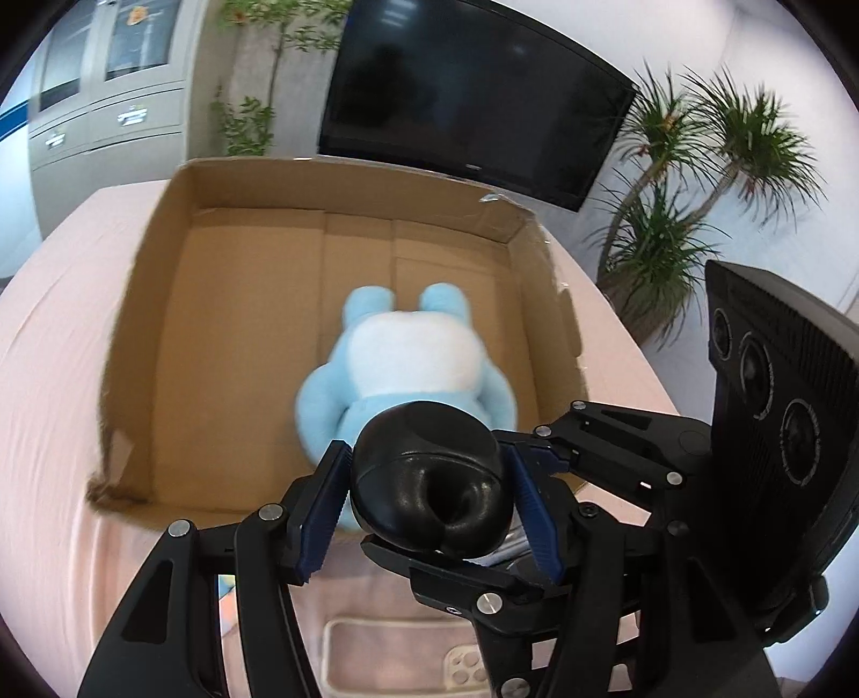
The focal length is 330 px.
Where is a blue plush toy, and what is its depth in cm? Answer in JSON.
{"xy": [413, 349], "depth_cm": 23.2}
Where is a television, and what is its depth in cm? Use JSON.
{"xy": [473, 96], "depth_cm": 78.5}
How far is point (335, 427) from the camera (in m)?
0.24
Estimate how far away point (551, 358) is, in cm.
32.8
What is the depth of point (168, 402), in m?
0.22
